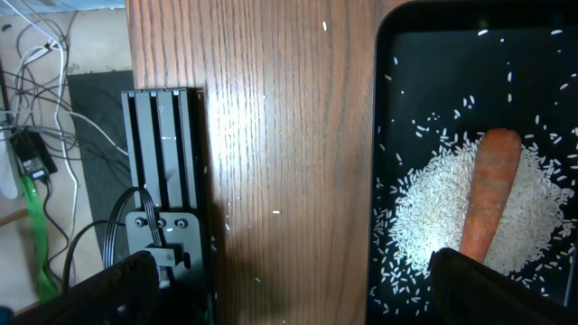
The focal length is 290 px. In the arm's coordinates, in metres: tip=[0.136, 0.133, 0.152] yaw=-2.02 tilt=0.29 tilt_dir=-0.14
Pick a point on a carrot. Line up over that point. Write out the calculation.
Carrot: at (498, 150)
Where the gripper would land: (307, 168)
Error right in the image ≈ 0.140 m
Error up in the image ≈ 0.023 m
Image right, in the arm's axes = (cos(yaw), sin(yaw)) = (cos(-2.02), sin(-2.02)) = (-0.434, -0.901)
Image up, in the arm's axes = (-sin(yaw), cos(yaw)) = (0.901, -0.434)
Move = error right × image right + error up × image up = 0.140 × (-0.434, -0.901) + 0.023 × (0.901, -0.434) = (-0.040, -0.136) m
Target = tip + move = (0.136, 0.133) + (-0.040, -0.136) = (0.096, -0.003) m
Length of the move = √((-0.040)² + (-0.136)²) = 0.142 m
Lined up before moving (within 0.02 m)? 0.142 ≥ 0.02, so no
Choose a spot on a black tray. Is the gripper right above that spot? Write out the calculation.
Black tray: at (452, 67)
Where the gripper would land: (307, 168)
Error right in the image ≈ 0.112 m
Error up in the image ≈ 0.084 m
Image right, in the arm's axes = (cos(yaw), sin(yaw)) = (cos(-2.02), sin(-2.02)) = (-0.434, -0.901)
Image up, in the arm's axes = (-sin(yaw), cos(yaw)) = (0.901, -0.434)
Move = error right × image right + error up × image up = 0.112 × (-0.434, -0.901) + 0.084 × (0.901, -0.434) = (0.027, -0.137) m
Target = tip + move = (0.136, 0.133) + (0.027, -0.137) = (0.163, -0.004) m
Length of the move = √(0.027² + (-0.137)²) = 0.140 m
Lined up (within 0.02 m)? 0.140 ≥ 0.02, so no
